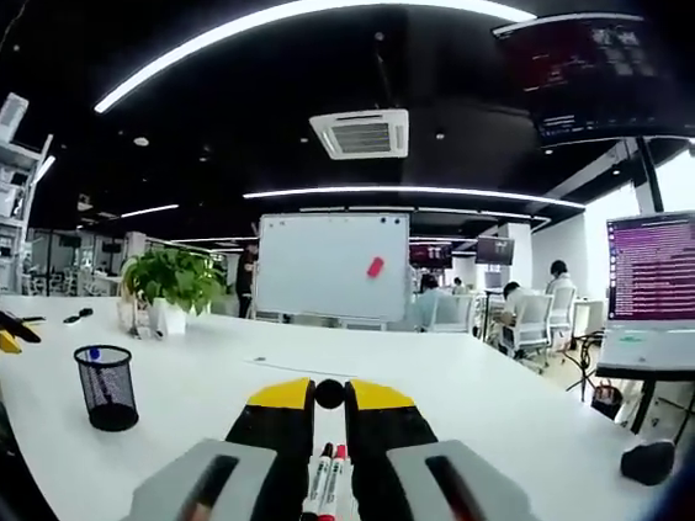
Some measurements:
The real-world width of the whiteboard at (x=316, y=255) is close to 0.59 m.
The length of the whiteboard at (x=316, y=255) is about 0.90 m.
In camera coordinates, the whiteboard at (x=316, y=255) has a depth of 1.51 m.
